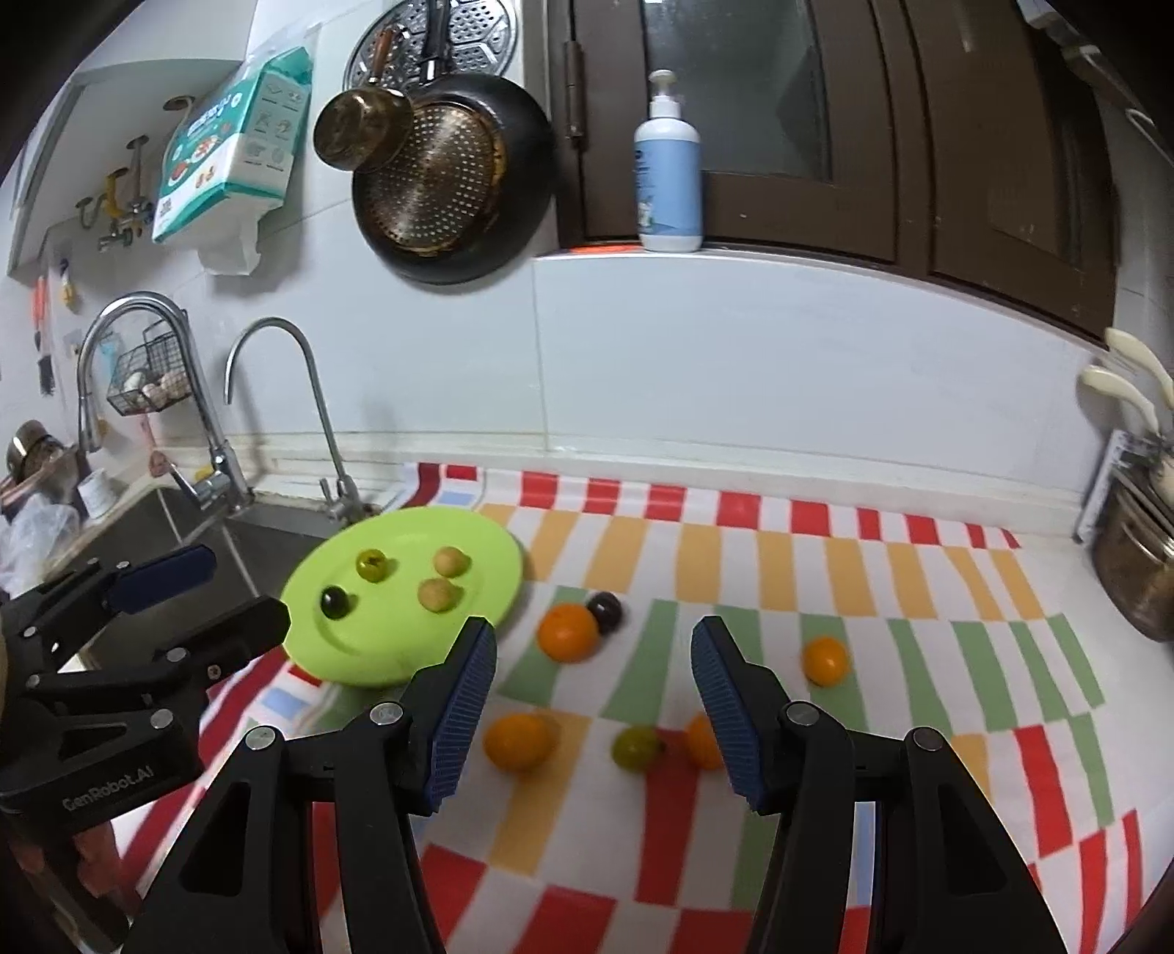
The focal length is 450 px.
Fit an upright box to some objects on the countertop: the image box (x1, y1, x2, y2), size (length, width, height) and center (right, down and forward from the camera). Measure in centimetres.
- orange fruit: [483, 713, 558, 772], [4.5, 2.7, 2.6], [-3.5, 15.0, 22.2] cm
- orange fruit: [802, 636, 851, 687], [3.0, 2.5, 2.6], [15.8, 12.3, 25.2] cm
- orange fruit: [537, 603, 600, 663], [4.0, 2.7, 3.3], [-1.2, 10.9, 28.9] cm

